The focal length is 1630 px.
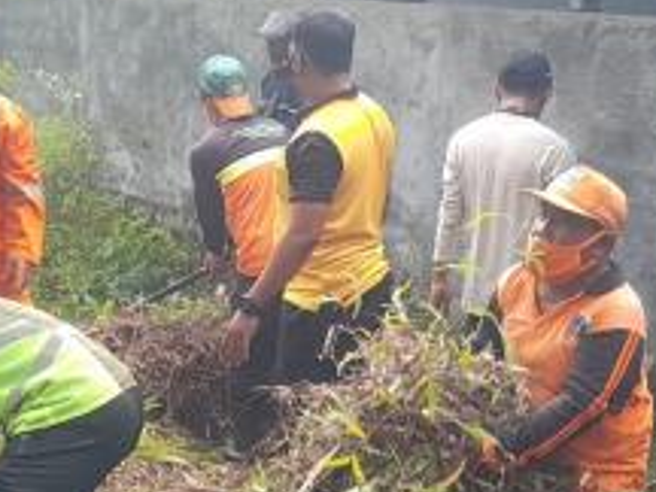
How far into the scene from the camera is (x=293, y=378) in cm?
570

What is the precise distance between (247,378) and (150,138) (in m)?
4.64

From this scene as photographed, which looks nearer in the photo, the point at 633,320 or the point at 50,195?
the point at 633,320

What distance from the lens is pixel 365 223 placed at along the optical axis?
18.3 feet

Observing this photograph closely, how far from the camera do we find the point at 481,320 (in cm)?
469

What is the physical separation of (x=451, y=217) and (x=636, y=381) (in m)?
1.72

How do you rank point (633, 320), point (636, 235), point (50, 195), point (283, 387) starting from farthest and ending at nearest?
point (50, 195), point (636, 235), point (283, 387), point (633, 320)

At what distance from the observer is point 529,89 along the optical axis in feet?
19.5

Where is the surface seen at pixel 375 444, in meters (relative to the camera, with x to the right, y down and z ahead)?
(0.12, 0.52, 4.26)

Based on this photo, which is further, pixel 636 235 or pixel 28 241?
pixel 636 235

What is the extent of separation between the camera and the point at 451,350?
4326 mm

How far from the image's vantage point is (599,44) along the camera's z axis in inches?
291

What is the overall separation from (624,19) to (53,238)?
12.1 ft

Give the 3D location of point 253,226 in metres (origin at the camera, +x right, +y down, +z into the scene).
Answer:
(-0.27, -0.07, 5.90)

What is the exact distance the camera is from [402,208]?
842 centimetres

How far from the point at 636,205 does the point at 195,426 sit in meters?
2.19

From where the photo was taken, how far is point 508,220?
574 centimetres

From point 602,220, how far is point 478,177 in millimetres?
1581

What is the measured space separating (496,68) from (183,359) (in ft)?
7.49

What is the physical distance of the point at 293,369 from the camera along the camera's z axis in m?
5.71

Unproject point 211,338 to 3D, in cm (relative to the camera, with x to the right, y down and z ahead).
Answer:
(-49, 38, 673)

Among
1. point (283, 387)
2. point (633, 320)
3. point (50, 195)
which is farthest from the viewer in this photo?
point (50, 195)

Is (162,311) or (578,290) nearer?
(578,290)
